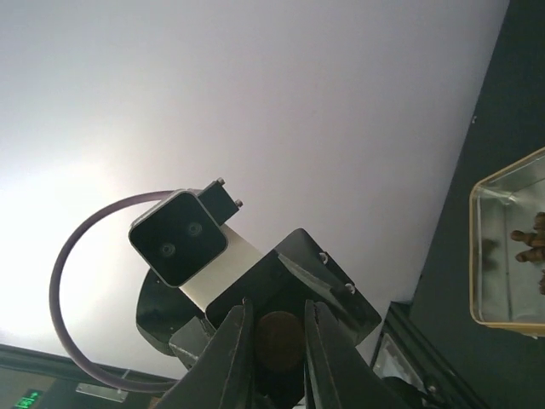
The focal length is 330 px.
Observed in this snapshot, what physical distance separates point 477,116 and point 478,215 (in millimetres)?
224

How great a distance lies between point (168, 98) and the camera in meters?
0.641

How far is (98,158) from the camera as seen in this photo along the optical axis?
656 millimetres

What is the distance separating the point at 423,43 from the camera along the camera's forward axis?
0.632 metres

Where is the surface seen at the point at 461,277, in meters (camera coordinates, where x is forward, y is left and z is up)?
(0.514, -0.300, -0.112)

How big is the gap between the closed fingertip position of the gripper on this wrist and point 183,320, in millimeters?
176

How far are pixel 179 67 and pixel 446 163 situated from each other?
55.8 centimetres

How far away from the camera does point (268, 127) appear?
65.1 centimetres

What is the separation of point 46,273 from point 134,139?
0.343 meters

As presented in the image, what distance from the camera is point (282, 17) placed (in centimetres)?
62.2

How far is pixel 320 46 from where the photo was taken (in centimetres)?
63.1

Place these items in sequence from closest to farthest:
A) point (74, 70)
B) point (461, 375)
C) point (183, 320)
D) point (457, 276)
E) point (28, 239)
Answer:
point (183, 320) < point (461, 375) < point (457, 276) < point (74, 70) < point (28, 239)

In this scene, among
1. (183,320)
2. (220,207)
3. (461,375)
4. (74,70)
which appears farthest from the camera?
(74,70)

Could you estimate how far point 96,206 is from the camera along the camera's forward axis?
671 millimetres

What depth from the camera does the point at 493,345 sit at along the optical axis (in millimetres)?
422

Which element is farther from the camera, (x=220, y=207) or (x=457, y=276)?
(x=457, y=276)

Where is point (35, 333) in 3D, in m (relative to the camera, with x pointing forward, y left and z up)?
(0.714, 0.507, -0.278)

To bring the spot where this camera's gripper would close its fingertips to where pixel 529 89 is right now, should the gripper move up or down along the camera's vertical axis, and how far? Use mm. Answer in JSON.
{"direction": "up", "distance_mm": 196}

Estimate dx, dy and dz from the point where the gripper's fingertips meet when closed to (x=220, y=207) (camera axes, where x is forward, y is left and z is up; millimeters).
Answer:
(102, 32, 32)

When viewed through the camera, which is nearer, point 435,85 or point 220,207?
point 220,207

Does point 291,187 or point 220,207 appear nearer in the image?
point 220,207

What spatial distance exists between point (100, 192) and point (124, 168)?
0.234 ft

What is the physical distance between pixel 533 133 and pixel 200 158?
535 mm

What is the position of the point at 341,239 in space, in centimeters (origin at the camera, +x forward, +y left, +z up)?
(68.7, -14.8, -7.1)

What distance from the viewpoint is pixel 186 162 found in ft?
2.162

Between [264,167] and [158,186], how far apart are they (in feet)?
0.703

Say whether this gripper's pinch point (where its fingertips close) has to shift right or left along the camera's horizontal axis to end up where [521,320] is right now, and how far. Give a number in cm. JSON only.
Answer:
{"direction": "right", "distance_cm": 29.4}
